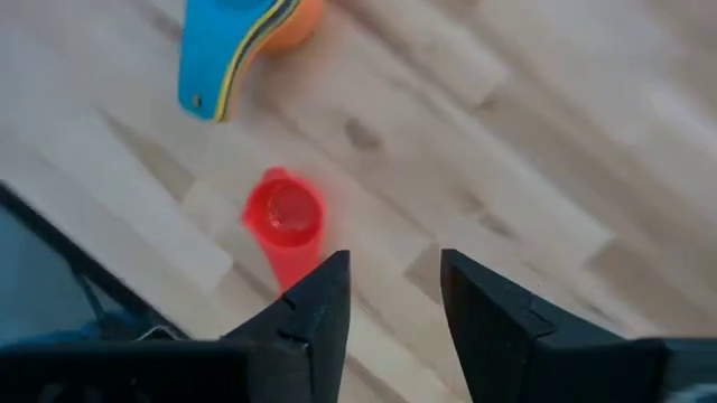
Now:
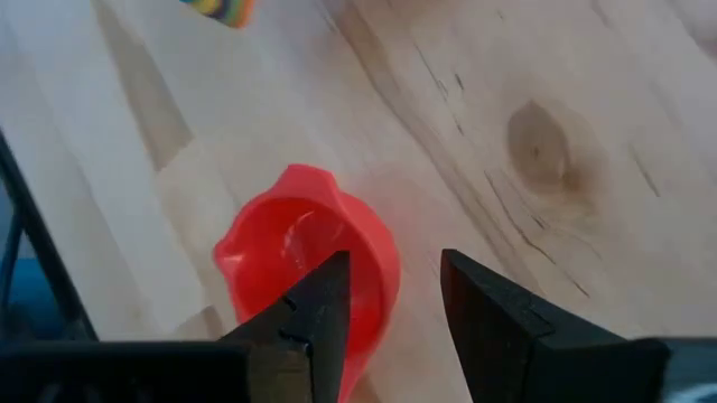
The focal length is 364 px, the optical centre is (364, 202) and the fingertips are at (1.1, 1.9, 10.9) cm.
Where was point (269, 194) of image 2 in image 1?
[261, 182]
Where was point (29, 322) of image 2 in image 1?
[120, 321]
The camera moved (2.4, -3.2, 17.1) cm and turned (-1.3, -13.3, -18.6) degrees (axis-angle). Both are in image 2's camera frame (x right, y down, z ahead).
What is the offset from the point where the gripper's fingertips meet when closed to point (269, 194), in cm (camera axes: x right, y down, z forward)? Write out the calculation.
Match in image 1: (261, 182)
Lens distortion: small
Corrected for the turn = (261, 182) rotated by (1.3, 13.3, 18.6) degrees = (359, 157)
Parallax in x = 359 − 269 = 90 px
Pixels from centre = 359 − 364 = -5 px
Depth = (focal length × move right − pixels from centre × move ahead) / parallax = (364 × 2.4 − (-5) × 17.1) / 90 = (873.6 − (-85.5)) / 90 = 959.1 / 90 = 10.7 cm
Right of the camera = (x − centre x) × depth / focal length = (269 − 364) × 10.7 / 364 = -2.8 cm
Down from the camera = (y − centre y) × depth / focal length = (194 − 202) × 10.7 / 364 = -0.2 cm
From the fingertips = (right, down, depth) − fingertips = (-2.8, -0.2, 10.7) − (1.1, 1.9, 10.9) = (-3.9, -2.1, -0.2) cm
Between the fingers? no
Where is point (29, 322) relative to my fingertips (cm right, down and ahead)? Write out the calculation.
Match in image 1: (120, 321)
Lens distortion: small
Corrected for the turn = (120, 321) rotated by (1.3, 13.3, 18.6) degrees = (208, 237)
Parallax in x = 208 − 29 = 179 px
Pixels from centre = 208 − 364 = -156 px
Depth = (focal length × move right − pixels from centre × move ahead) / parallax = (364 × 2.4 − (-156) × 17.1) / 179 = (873.6 − (-2667.6)) / 179 = 3541.2 / 179 = 19.8 cm
Right of the camera ≈ -18.5 cm
Down from the camera ≈ 6.6 cm
From the fingertips = (right, down, depth) − fingertips = (-18.5, 6.6, 19.8) − (1.1, 1.9, 10.9) = (-19.6, 4.7, 8.9) cm
Between the fingers? no
